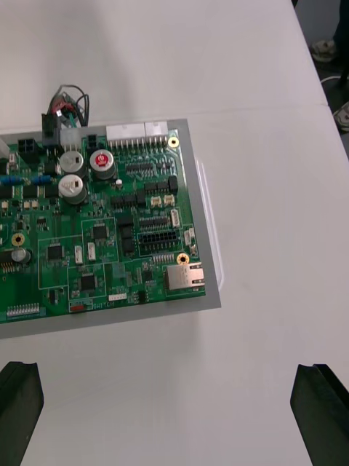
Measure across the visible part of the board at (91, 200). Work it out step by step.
Real size ≈ 13.9 cm
Opposite edges: (85, 137), (103, 309)
Size in pixels = √((103 - 85)² + (309 - 137)²) = 173 px
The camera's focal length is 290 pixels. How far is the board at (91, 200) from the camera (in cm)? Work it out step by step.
Depth = focal length · real size / size in pixels = 290 · 13.9 / 173 = 23.3 cm
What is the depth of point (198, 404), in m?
0.31
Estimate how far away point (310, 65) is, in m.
0.47
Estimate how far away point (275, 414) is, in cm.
30.2
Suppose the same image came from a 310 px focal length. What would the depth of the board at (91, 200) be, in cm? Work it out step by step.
Depth = focal length · real size / size in pixels = 310 · 13.9 / 173 = 24.9 cm
